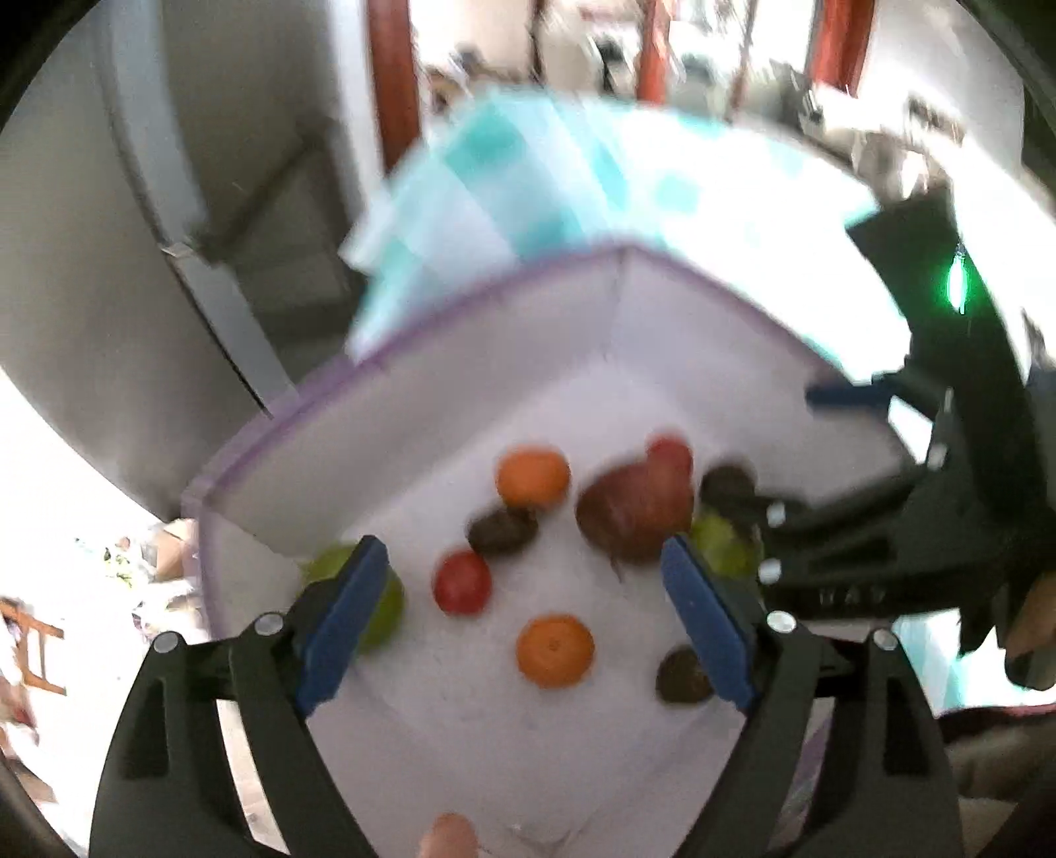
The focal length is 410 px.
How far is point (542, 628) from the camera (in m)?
0.196
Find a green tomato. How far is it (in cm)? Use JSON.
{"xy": [383, 624], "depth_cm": 19.6}
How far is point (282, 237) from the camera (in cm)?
48.7
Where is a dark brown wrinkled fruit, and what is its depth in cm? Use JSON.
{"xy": [503, 531], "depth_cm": 22.7}
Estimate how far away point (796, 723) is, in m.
0.041
